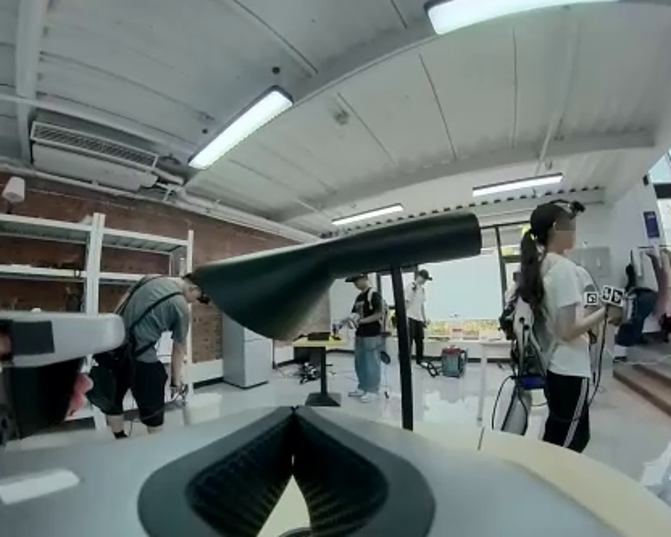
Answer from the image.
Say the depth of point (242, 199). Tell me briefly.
Looking through the camera, point (242, 199) is about 3.32 m away.
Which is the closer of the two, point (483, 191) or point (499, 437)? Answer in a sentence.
Point (483, 191) and point (499, 437) differ in depth, and the closer of them is point (499, 437).
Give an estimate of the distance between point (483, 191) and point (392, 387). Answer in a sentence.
In the real scene, point (483, 191) and point (392, 387) are separated by 2.54 m, point to point.
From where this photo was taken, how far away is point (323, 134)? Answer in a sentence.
As far as I can tell, point (323, 134) is 2.18 m from the camera.
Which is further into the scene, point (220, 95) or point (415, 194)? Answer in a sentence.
Comparing point (220, 95) with point (415, 194), the object at greater depth is point (415, 194).
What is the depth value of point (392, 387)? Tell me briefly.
From the lens, point (392, 387) is about 2.78 m away.
